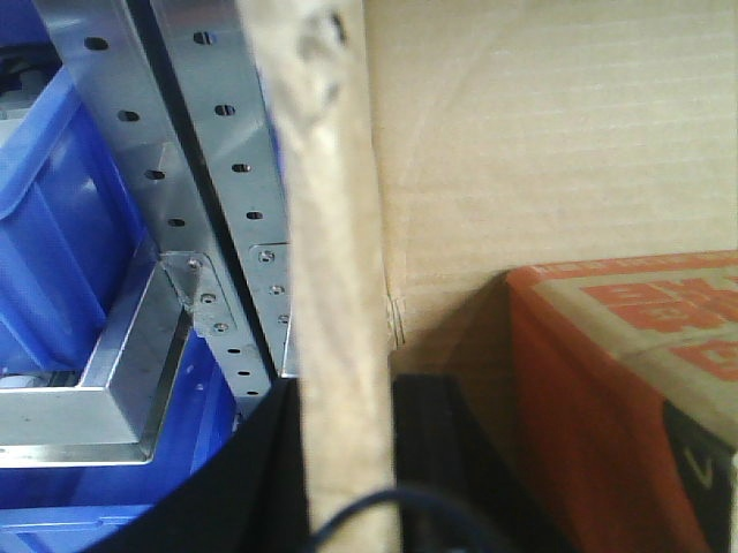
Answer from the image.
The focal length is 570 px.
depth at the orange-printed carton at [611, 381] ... 13.2cm
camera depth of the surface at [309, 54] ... 6.2cm
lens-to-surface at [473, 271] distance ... 24.1cm
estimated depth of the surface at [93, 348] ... 40.4cm
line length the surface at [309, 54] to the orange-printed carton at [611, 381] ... 10.8cm
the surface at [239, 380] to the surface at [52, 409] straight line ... 19.6cm
